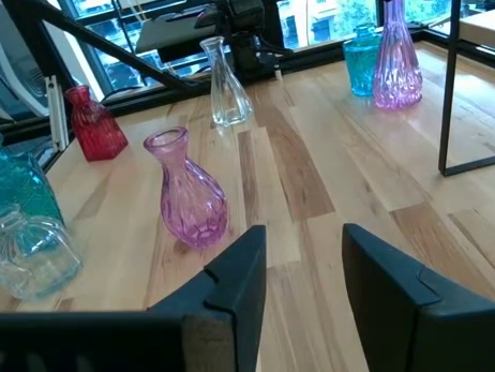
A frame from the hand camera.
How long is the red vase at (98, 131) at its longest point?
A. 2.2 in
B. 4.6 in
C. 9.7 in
B
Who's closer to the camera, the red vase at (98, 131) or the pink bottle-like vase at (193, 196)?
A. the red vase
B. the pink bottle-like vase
B
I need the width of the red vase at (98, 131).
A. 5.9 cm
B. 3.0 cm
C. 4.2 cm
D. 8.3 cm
A
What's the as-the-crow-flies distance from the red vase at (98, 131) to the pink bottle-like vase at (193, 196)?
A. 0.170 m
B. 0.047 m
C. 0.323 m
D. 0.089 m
C
